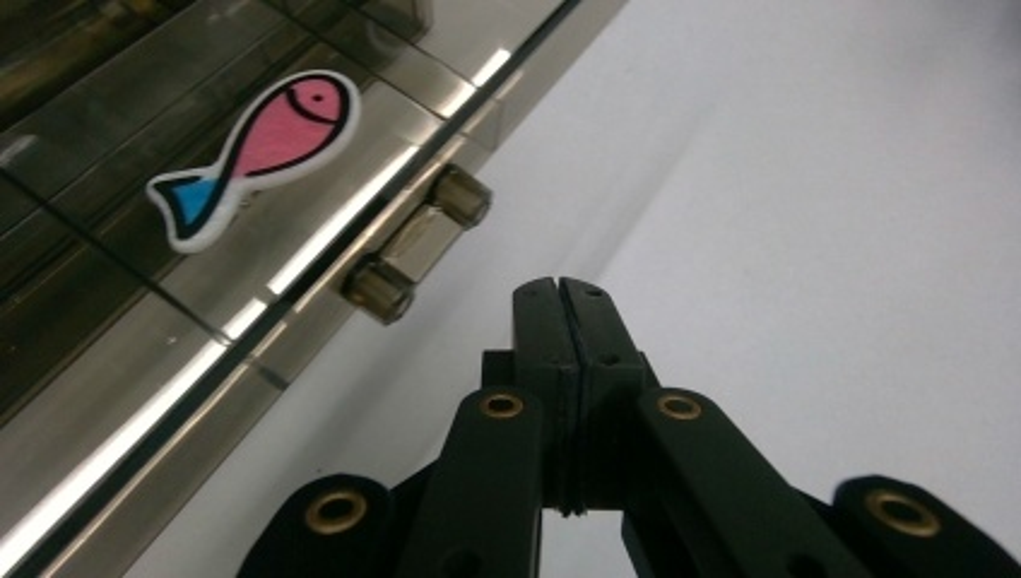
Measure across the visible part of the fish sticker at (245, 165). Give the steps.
Actual size: about 5.2 cm
Endpoints: (167, 224), (352, 85)
Size in the image = sqrt((352 - 167)^2 + (224 - 85)^2) = 231 px
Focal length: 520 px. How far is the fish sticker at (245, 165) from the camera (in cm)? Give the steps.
Distance from the camera = focal length * actual size / size in the image = 520 * 5.2 / 231 = 11.7 cm
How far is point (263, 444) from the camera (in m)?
0.161
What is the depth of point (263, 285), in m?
0.179
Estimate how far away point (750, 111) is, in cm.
23.2
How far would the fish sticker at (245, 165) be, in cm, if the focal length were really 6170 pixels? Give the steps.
Distance from the camera = focal length * actual size / size in the image = 6170 * 5.2 / 231 = 138.9 cm
